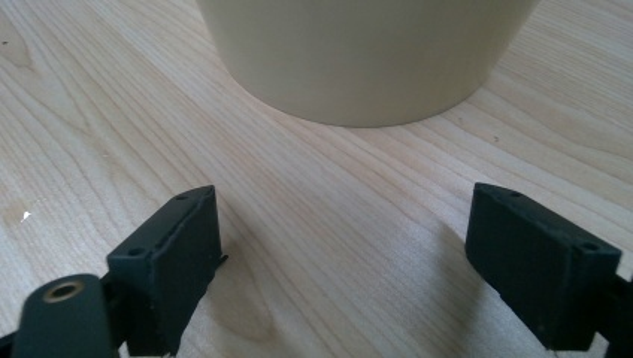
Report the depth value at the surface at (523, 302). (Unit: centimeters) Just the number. 7.0
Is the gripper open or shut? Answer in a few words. It is open.
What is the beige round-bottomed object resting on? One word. Table
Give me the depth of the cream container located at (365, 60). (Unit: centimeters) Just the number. 9.7
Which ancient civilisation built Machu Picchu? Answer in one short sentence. Machu Picchu was built by the Inca.
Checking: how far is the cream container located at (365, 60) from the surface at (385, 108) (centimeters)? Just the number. 2.4
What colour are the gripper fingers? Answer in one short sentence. The gripper fingers are black.
